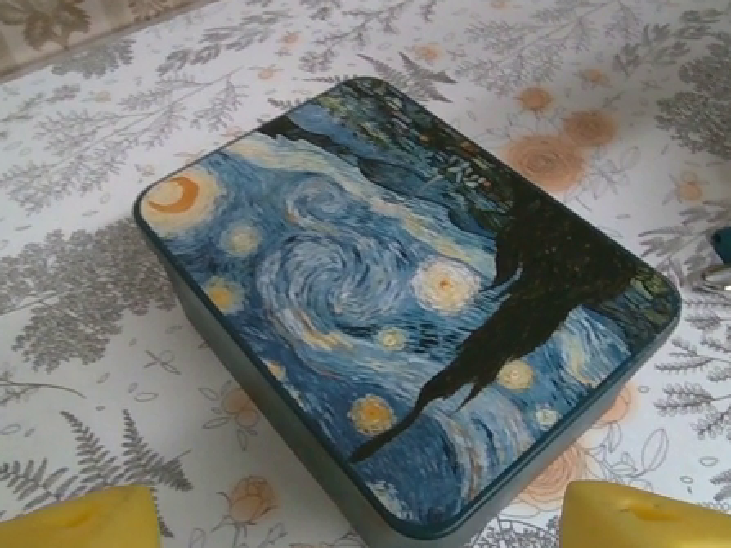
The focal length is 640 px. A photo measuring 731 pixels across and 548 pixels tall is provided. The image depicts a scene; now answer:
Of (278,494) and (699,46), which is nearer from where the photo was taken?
(278,494)

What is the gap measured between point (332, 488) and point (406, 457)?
53mm

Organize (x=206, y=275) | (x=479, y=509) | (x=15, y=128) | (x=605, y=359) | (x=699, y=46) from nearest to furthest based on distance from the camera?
(x=479, y=509), (x=605, y=359), (x=206, y=275), (x=15, y=128), (x=699, y=46)

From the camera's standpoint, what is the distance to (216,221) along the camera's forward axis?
0.244 m

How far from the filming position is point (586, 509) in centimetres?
8.2

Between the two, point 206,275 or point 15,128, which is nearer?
point 206,275

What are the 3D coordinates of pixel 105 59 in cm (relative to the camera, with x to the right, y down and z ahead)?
(-18.1, -14.9, 43.7)

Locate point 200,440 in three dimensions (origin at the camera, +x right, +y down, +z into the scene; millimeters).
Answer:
(-71, 71, 271)

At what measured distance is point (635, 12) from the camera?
0.463 m

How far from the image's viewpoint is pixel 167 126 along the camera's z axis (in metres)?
0.394

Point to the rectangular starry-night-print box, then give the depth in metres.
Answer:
(390,295), 0.224 metres

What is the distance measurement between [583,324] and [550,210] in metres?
0.051

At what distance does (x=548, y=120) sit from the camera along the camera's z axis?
1.291ft

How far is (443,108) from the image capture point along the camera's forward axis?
0.401 m

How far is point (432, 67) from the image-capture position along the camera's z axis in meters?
0.427

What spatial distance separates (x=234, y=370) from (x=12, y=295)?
137 mm

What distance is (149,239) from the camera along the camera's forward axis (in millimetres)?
240

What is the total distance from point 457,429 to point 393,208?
91mm
